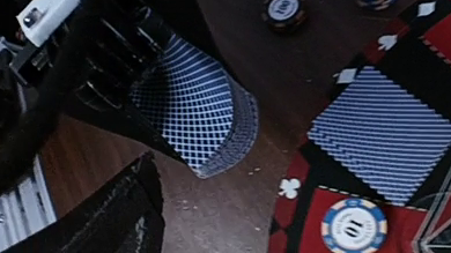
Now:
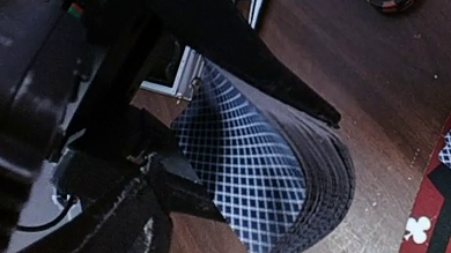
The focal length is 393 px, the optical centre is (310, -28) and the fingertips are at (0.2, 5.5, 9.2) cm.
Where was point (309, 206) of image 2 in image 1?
[230, 136]
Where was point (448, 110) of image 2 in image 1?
[315, 104]
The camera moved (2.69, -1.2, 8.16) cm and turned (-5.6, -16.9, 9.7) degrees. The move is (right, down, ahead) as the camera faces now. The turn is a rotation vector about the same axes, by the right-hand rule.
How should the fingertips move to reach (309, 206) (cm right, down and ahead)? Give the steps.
Match in image 1: (230, 136)
Lens distortion: too large to triangulate
Estimated depth ≈ 9.5 cm
Right of the camera ≈ 0.0 cm
Down from the camera ≈ 6.5 cm
Offset = (right, down, depth) - fingertips = (0.0, 6.5, 9.5) - (0.2, 5.5, 9.2) = (-0.2, 1.0, 0.3) cm
Between the fingers? maybe
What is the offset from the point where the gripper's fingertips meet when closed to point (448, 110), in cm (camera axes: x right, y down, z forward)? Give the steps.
Match in image 1: (315, 104)
Lens distortion: too large to triangulate
Estimated depth ≈ 19.4 cm
Right of the camera ≈ 7.4 cm
Down from the camera ≈ 7.4 cm
Offset = (right, down, depth) - fingertips = (7.4, 7.4, 19.4) - (0.2, 5.5, 9.2) = (7.2, 1.9, 10.2) cm
Between the fingers? no
